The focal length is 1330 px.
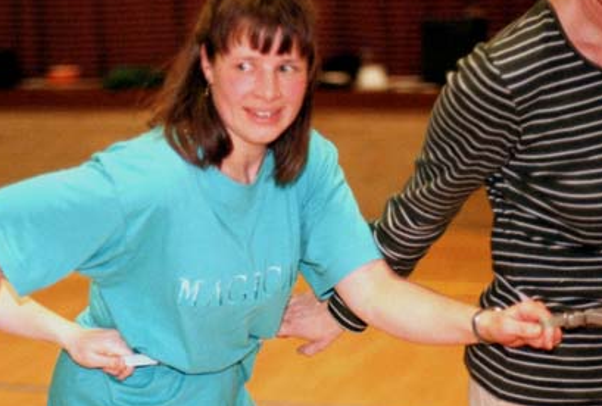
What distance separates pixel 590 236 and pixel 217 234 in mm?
644

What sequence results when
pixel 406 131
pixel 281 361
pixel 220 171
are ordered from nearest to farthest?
pixel 220 171, pixel 281 361, pixel 406 131

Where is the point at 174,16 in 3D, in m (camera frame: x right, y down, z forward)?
(-0.95, -1.39, 9.99)

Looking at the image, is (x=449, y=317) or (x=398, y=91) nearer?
(x=449, y=317)

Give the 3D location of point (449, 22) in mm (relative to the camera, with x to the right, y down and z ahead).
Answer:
(982, -1195, 9054)

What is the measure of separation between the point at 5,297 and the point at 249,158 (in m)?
0.65

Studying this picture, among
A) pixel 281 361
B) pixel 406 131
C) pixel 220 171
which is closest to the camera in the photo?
pixel 220 171

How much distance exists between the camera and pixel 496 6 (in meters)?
9.41

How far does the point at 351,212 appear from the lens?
8.18ft

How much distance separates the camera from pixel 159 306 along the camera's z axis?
2.24 m

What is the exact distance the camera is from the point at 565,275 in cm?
236

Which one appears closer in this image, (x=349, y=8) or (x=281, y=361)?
(x=281, y=361)

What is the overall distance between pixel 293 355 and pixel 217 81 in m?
4.08

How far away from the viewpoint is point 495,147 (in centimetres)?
233

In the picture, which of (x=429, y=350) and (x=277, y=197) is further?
(x=429, y=350)

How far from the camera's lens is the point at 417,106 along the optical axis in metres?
9.18

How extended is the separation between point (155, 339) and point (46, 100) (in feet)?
25.5

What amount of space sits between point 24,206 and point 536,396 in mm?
960

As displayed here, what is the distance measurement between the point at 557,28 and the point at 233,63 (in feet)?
1.81

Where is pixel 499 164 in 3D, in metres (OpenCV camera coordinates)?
(0.34, -0.07, 2.37)

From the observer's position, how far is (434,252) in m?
8.41

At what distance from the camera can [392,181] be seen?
9224 millimetres

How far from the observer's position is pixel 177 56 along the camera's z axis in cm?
235
